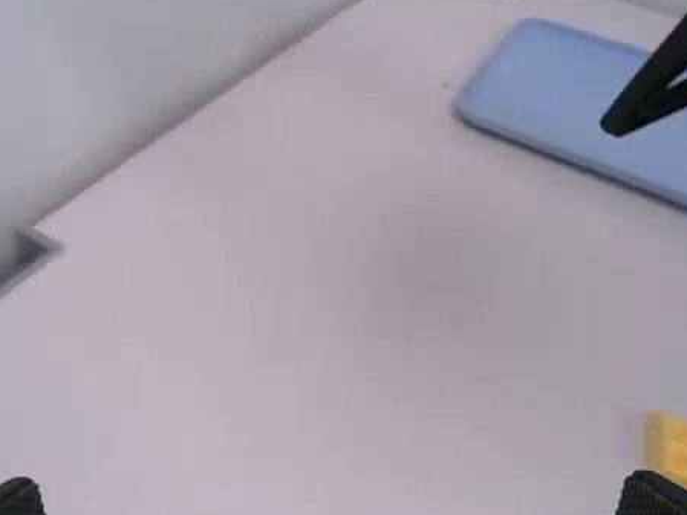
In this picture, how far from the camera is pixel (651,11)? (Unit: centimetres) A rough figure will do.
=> 82 cm.
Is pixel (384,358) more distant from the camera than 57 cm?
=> no
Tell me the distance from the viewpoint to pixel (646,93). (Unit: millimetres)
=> It's roughly 215 mm from the lens.
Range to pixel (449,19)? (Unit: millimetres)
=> I'd estimate 723 mm.
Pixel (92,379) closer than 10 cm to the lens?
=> no
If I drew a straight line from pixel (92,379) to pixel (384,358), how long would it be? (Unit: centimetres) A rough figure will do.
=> ~17 cm
